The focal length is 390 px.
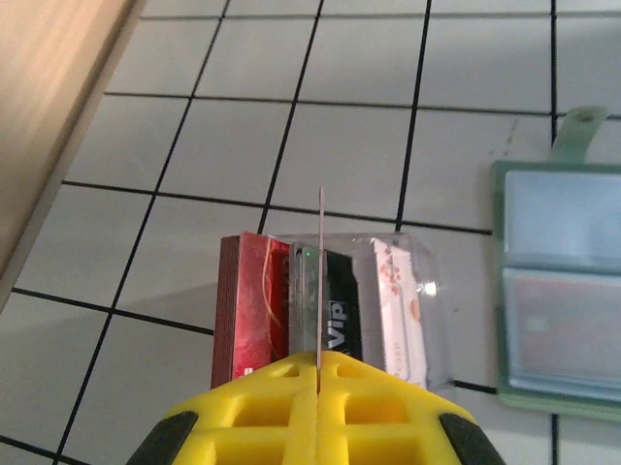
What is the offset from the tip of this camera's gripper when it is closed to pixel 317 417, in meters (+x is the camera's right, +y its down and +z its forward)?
(0.000, -0.004, -0.031)

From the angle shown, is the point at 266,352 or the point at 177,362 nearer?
the point at 266,352

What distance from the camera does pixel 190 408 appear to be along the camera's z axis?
0.07 m

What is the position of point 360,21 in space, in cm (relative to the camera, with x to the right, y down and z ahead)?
(4.7, -19.5, 34.8)

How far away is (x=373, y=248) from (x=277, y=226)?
9.7 cm

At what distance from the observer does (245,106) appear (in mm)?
337

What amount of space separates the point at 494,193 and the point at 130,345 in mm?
278

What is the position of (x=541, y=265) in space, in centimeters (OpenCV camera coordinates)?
(14.3, 1.9, 23.3)

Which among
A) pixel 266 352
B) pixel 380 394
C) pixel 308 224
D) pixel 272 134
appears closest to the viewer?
pixel 380 394

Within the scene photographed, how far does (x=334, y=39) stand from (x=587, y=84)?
206mm

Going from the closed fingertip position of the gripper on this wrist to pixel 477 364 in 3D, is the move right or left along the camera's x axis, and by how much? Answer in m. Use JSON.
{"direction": "right", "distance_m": 0.101}

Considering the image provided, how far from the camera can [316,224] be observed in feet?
0.93

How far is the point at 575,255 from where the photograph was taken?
0.23 meters

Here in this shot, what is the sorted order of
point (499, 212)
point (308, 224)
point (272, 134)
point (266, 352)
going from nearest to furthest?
point (266, 352) → point (499, 212) → point (308, 224) → point (272, 134)

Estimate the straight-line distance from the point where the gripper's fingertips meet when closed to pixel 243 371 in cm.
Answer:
10.1

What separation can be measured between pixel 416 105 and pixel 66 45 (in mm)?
342

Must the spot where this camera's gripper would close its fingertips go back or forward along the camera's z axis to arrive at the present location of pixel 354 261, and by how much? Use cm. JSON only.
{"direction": "forward", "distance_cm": 12.1}

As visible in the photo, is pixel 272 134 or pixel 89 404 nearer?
pixel 89 404

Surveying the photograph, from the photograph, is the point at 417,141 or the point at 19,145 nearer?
the point at 417,141

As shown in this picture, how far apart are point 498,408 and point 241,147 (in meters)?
0.26

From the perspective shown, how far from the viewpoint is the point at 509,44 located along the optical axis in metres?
0.31

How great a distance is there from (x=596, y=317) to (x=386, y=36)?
270mm

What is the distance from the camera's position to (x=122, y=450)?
0.25 metres

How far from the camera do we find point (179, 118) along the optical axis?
34.6 centimetres

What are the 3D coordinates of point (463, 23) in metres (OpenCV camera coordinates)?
(0.133, -0.181, 0.326)

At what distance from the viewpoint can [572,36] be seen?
0.987 feet

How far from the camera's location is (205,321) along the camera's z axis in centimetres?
27.2
